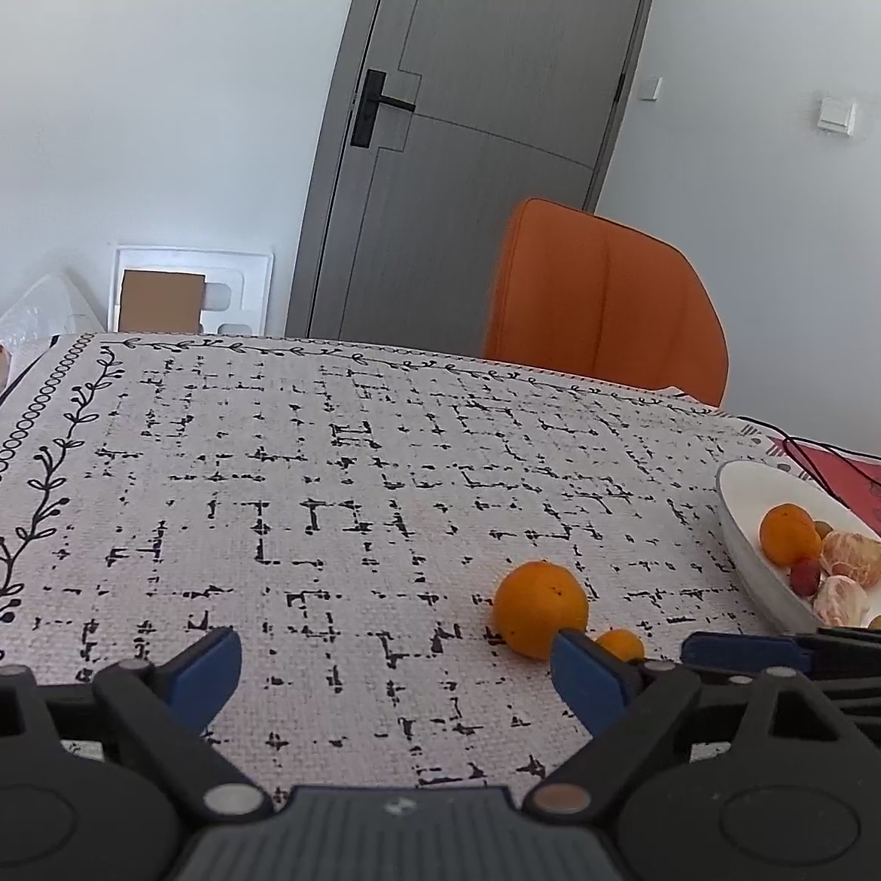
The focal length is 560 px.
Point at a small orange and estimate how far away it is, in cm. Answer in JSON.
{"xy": [540, 599], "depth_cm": 20.5}
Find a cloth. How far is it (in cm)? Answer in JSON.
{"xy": [335, 501], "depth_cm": 27.0}
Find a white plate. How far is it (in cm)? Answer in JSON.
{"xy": [749, 487], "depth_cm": 34.4}
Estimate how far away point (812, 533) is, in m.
0.297
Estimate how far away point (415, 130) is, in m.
1.324
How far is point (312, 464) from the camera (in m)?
0.292
